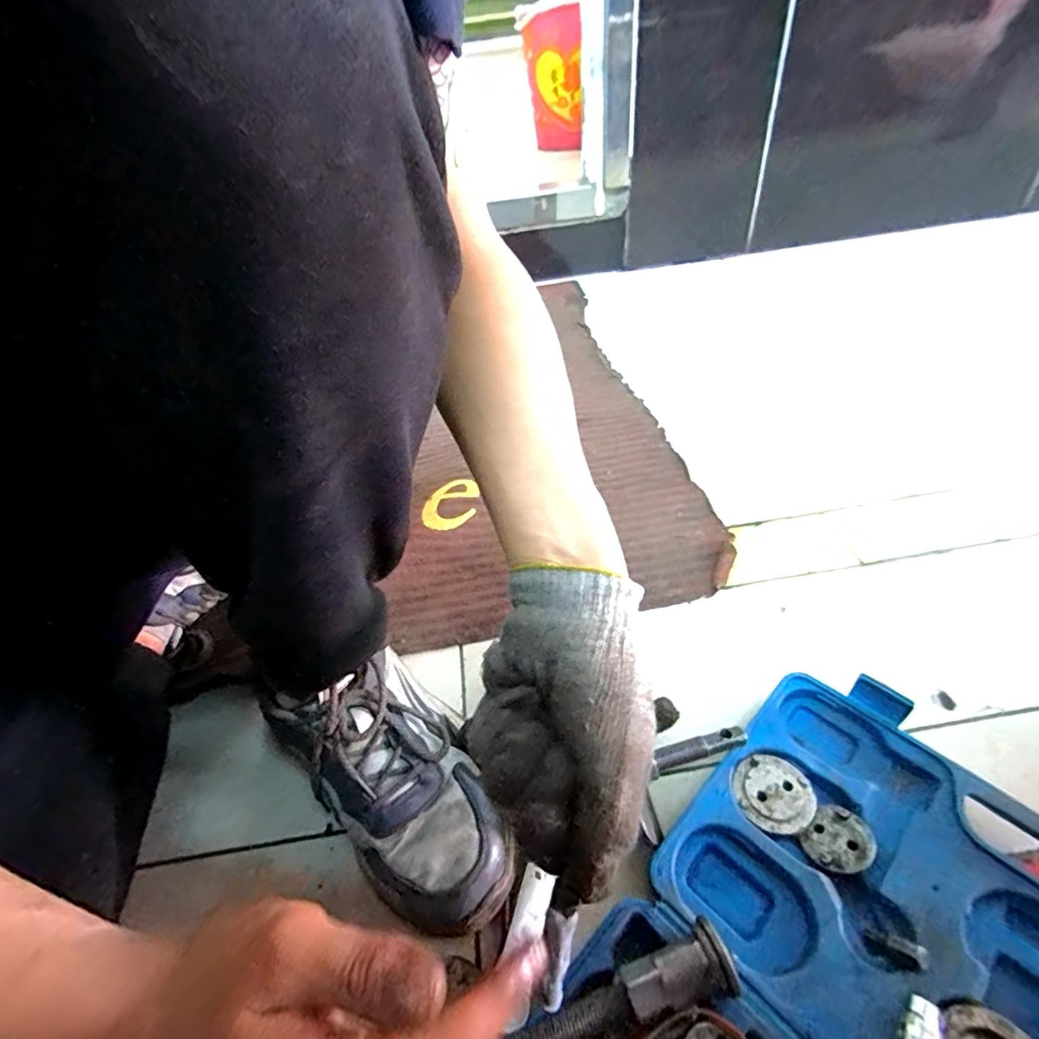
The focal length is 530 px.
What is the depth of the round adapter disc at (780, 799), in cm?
35.7
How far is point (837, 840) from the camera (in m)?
0.33
